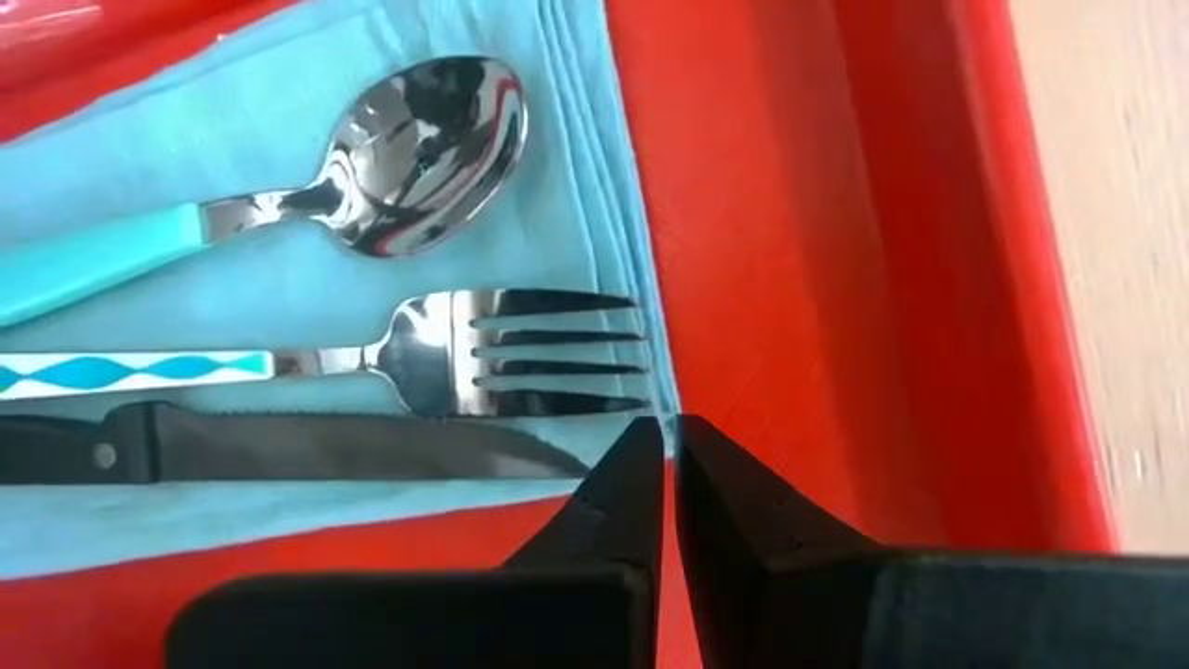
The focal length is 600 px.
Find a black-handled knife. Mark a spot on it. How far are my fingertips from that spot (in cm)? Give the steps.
Where the fingertips would meet: pixel (665, 438), depth ≈ 10.9 cm
Black-handled knife: pixel (335, 446), depth ≈ 14.4 cm
Ahead = object depth − fingertip depth = 14.4 − 10.9 = 3.5 cm
Right of the fingertips ≈ -7.6 cm
Down from the fingertips ≈ 0.8 cm
Straight-line distance = √(ahead² + right² + down²) = √(3.5² + (-7.6)² + 0.8²) = 8.4 cm
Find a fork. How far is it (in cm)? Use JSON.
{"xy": [431, 354], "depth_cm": 13.8}
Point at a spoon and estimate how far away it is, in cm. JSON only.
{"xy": [418, 121], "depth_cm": 13.2}
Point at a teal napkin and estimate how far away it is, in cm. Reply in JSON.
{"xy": [556, 112], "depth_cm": 13.0}
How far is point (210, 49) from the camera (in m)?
0.147
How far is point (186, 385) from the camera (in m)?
0.149
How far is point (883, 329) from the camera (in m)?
0.122
